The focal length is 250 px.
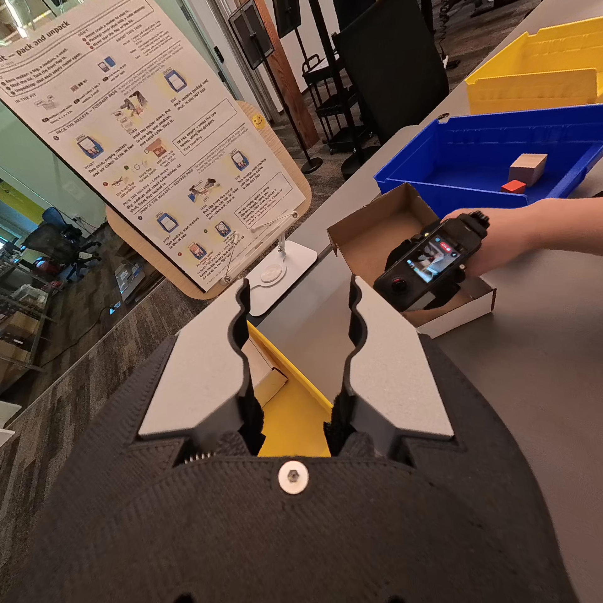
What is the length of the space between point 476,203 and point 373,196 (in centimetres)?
30.7

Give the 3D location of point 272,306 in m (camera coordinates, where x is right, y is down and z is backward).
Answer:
(-0.070, 0.011, -0.604)

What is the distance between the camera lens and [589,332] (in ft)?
1.027

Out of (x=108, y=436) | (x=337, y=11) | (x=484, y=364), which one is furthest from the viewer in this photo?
(x=337, y=11)

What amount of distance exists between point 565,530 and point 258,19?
2.926 m

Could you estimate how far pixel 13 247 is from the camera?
446.8 centimetres

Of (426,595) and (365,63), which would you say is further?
(365,63)

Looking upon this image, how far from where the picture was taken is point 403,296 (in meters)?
0.264

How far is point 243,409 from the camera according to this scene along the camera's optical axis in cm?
7.4

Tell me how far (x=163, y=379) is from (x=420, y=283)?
251 millimetres

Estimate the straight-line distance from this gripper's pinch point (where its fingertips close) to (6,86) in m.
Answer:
0.544

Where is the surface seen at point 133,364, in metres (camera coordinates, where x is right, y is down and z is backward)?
(-1.354, 0.506, -2.045)

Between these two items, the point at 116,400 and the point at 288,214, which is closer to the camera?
the point at 116,400

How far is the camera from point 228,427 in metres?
0.070

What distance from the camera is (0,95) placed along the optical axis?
1.153ft

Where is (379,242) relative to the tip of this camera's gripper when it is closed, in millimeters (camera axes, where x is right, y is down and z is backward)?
(140, -90, -300)

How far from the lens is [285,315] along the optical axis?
0.566 m

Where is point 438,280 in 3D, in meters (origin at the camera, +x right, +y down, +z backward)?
(0.139, -0.021, -0.257)

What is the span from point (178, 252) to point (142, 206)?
0.297 feet

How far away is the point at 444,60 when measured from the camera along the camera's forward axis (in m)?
2.440

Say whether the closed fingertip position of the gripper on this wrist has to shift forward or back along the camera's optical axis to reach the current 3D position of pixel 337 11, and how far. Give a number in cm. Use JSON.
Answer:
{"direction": "forward", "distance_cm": 178.4}

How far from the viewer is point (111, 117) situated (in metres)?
0.402

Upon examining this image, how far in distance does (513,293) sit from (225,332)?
0.449 metres

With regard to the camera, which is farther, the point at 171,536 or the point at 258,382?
the point at 258,382

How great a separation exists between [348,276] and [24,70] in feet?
1.977

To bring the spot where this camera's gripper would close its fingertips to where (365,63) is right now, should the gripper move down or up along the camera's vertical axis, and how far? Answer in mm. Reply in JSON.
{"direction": "up", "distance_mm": 796}

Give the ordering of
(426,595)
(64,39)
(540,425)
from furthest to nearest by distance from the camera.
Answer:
1. (64,39)
2. (540,425)
3. (426,595)
